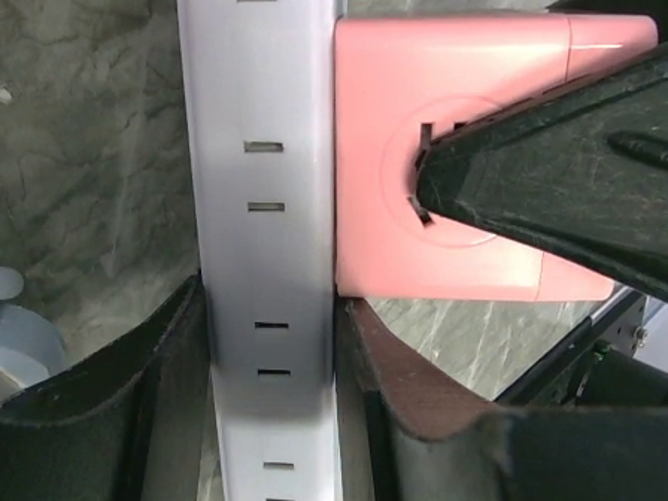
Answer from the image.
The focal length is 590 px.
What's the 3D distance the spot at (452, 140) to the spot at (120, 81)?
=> 96 millimetres
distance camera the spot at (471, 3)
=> 248 millimetres
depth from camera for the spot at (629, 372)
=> 432 millimetres
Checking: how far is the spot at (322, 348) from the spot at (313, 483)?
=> 40 millimetres
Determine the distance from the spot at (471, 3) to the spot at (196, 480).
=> 218 millimetres
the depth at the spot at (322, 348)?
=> 137 millimetres
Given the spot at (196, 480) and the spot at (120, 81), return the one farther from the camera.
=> the spot at (120, 81)
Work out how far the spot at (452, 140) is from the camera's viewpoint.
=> 111 millimetres
